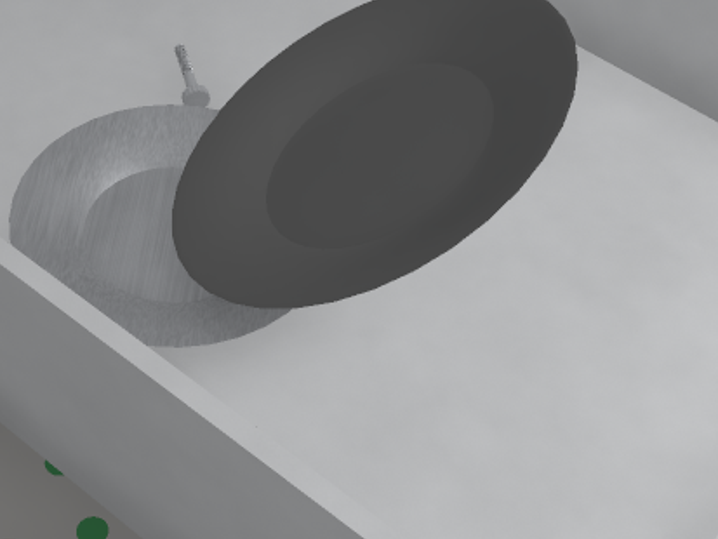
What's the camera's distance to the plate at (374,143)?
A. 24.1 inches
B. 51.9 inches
A
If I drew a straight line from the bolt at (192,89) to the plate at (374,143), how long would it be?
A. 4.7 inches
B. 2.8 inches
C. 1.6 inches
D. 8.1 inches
A
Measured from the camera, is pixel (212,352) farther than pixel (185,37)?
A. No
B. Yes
A
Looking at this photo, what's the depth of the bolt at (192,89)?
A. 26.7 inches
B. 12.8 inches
A
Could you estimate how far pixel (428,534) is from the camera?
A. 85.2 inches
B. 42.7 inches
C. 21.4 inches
C
